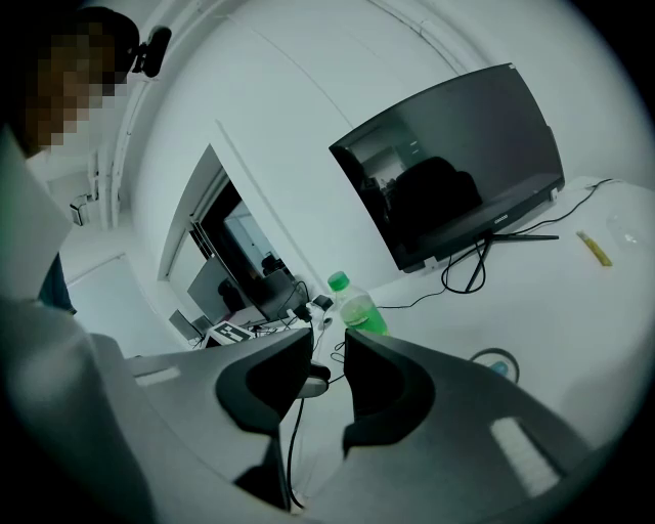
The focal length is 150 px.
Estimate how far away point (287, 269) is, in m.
0.75
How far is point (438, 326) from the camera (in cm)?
28.8
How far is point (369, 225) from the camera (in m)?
0.58
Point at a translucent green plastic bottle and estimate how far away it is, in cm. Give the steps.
Pixel: (355, 306)
Endpoints: (340, 316), (370, 298)
Size in pixels = √((370 − 340)² + (316 − 298)²) = 35 px
True size ≈ 5.4 cm
Depth = focal length × true size / size in pixels = 150 × 5.4 / 35 = 23.1 cm
